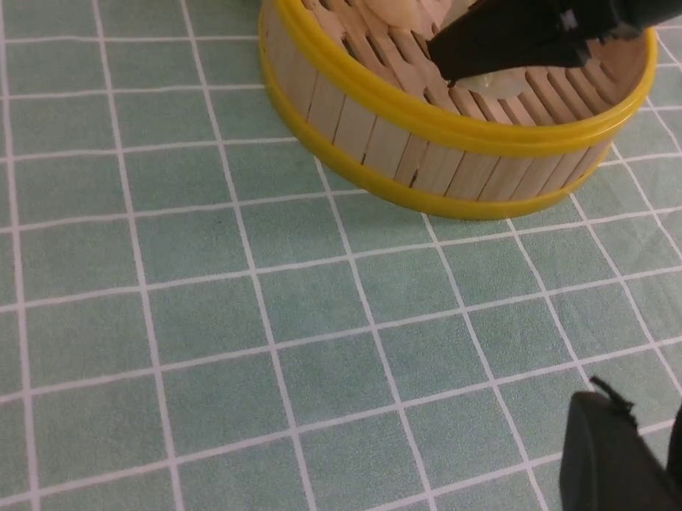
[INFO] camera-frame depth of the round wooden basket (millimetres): 304
